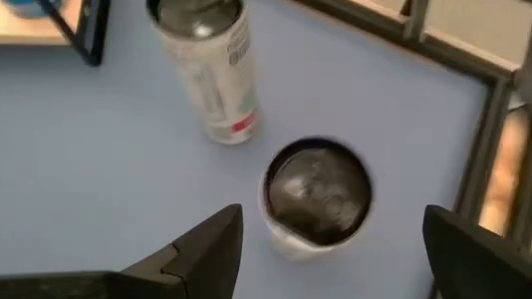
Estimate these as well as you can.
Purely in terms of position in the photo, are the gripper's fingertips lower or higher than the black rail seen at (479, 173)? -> lower
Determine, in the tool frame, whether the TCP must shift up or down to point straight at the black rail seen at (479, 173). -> down
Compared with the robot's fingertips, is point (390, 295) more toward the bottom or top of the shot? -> bottom
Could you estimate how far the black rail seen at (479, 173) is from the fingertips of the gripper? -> approx. 23.4 centimeters
